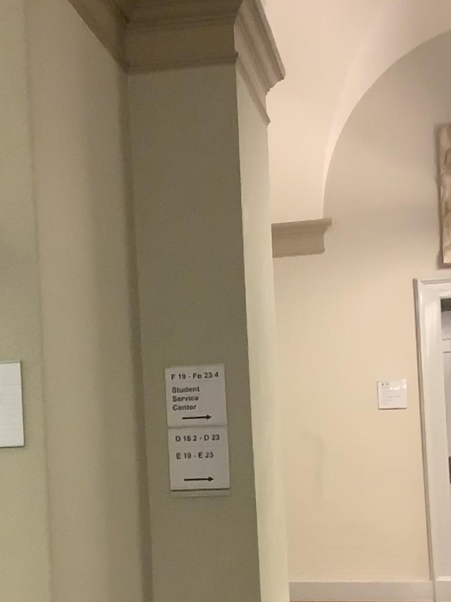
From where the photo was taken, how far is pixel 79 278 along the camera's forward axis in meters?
2.65

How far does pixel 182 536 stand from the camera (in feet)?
10.4

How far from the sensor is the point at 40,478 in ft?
7.62

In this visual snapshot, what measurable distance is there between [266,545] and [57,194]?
1.45 meters

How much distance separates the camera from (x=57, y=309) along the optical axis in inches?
97.6

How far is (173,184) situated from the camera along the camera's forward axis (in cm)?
330

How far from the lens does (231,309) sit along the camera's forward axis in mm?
3247

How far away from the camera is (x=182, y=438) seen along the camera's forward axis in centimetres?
318

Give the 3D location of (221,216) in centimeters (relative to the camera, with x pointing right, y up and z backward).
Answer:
(-1, 29, -325)

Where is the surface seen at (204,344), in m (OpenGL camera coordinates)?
(-0.07, -0.15, -3.23)

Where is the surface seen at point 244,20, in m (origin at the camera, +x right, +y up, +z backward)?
(0.07, 1.00, -3.49)

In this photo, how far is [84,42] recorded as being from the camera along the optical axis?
2863mm

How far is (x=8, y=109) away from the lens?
7.83ft
